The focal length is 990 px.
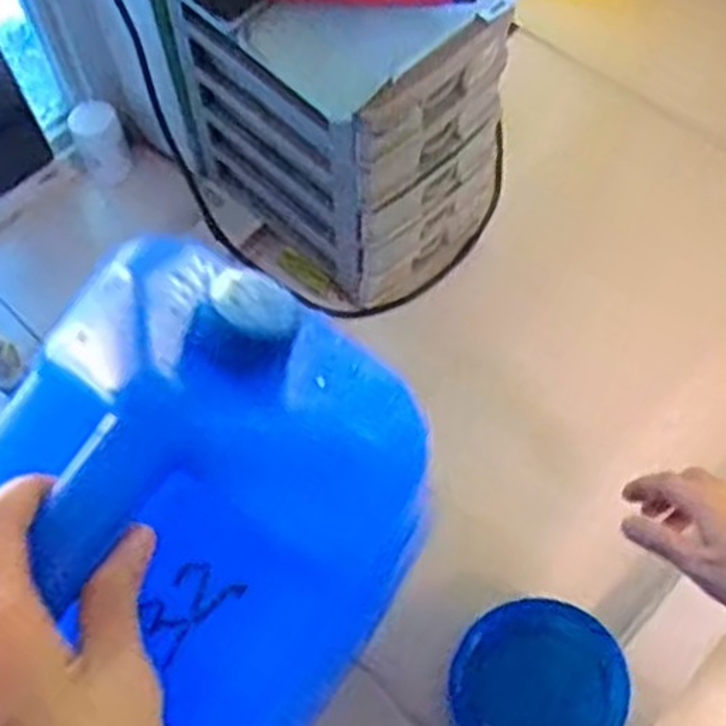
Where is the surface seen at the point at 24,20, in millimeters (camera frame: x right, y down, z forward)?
(-312, -316, 901)

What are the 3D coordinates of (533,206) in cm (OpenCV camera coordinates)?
(16.1, -14.8, 93.6)

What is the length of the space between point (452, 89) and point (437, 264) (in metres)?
0.228

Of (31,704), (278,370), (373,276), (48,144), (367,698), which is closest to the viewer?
(31,704)

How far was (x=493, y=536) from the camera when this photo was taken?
0.859 metres

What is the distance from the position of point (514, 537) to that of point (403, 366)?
182 mm

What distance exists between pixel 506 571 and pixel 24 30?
655 millimetres

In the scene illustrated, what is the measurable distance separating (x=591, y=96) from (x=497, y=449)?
365mm

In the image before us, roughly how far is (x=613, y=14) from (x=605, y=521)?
616 mm

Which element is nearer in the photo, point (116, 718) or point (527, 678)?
point (116, 718)

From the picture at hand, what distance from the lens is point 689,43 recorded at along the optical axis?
1204 mm

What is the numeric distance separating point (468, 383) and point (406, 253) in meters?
0.141

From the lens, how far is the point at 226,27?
677 millimetres

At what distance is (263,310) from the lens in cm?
36.3

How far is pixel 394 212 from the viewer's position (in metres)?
0.779

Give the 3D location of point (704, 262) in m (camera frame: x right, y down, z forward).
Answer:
(0.318, -0.094, 0.923)

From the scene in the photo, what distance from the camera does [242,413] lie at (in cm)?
36.3

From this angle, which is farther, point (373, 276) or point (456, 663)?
point (373, 276)

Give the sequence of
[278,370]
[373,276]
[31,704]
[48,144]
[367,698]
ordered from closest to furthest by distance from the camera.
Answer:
[31,704], [278,370], [367,698], [373,276], [48,144]

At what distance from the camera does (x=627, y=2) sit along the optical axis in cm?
113.4

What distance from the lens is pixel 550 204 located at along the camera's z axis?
3.075 feet

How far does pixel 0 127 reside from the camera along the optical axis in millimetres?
881

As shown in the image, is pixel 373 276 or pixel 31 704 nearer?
pixel 31 704
